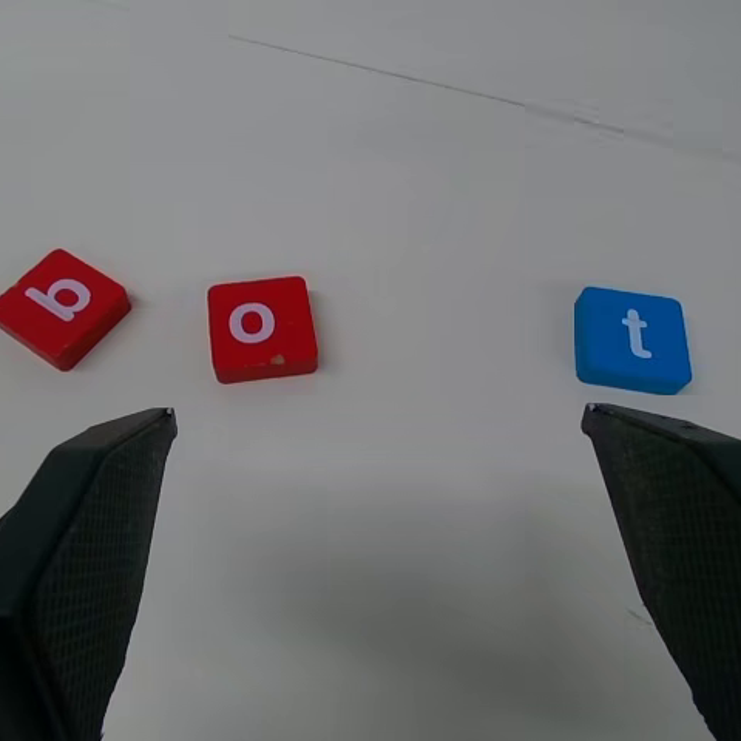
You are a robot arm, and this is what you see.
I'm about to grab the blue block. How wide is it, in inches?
~1.3 in

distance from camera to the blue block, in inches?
~7.1 in

